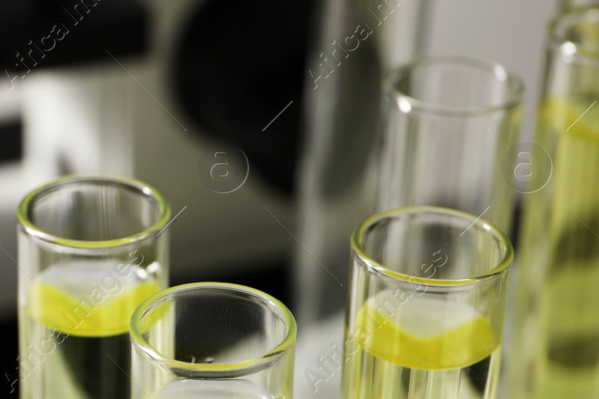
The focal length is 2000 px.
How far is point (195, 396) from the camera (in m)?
0.218
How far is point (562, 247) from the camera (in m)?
0.268
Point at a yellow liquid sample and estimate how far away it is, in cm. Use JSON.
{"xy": [575, 345], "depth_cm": 27.3}
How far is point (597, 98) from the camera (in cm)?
26.2
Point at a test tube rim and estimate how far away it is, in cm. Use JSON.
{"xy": [205, 366], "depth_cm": 21.2}
